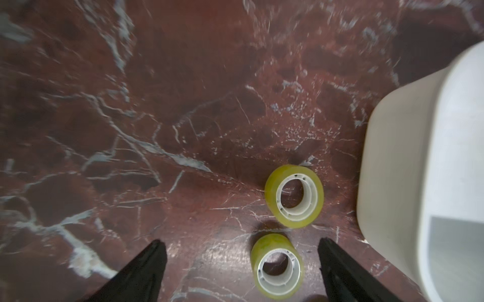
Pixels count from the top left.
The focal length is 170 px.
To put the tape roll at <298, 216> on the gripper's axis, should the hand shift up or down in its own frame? Down.
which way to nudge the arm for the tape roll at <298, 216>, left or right Right.
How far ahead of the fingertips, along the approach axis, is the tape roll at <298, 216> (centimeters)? 4.0 centimeters.
